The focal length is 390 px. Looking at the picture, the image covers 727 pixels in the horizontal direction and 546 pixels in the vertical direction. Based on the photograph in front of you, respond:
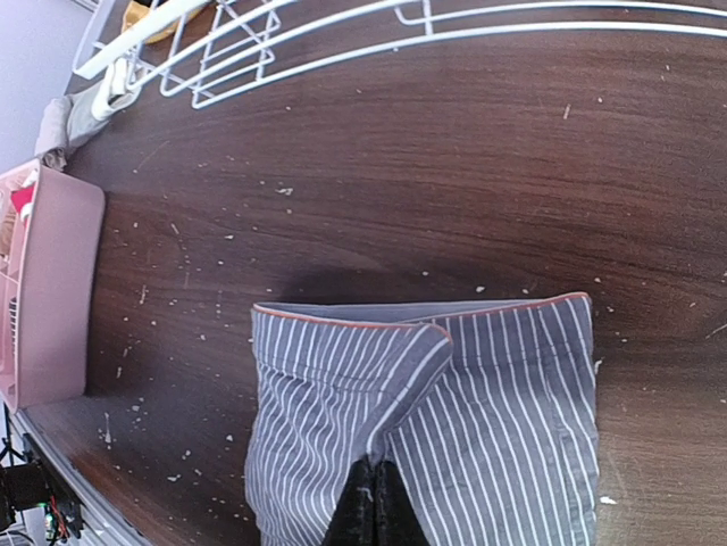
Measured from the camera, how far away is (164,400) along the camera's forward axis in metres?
0.254

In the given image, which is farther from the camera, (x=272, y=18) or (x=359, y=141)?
(x=272, y=18)

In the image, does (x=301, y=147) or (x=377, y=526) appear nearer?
(x=377, y=526)

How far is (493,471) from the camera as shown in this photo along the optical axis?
0.491 feet

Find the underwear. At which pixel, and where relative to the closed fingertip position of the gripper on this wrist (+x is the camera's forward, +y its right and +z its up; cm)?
(500, 410), offset (5.8, 5.4, -0.4)

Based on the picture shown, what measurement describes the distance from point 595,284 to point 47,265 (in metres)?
0.399

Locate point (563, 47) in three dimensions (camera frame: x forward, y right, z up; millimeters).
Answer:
(168, 107, 122)

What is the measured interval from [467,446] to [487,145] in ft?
0.468

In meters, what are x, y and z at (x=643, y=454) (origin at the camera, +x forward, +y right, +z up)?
(0.134, 0.128, -0.086)

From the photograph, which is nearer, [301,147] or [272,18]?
[301,147]

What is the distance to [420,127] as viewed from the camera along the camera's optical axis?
0.197 meters

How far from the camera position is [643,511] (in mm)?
128

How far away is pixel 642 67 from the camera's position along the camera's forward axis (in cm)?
15.0

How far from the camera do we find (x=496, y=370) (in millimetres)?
150

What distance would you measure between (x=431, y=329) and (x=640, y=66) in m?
0.179

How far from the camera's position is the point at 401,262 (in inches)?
7.59

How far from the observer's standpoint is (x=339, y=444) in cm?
14.4

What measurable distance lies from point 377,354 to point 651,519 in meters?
0.163
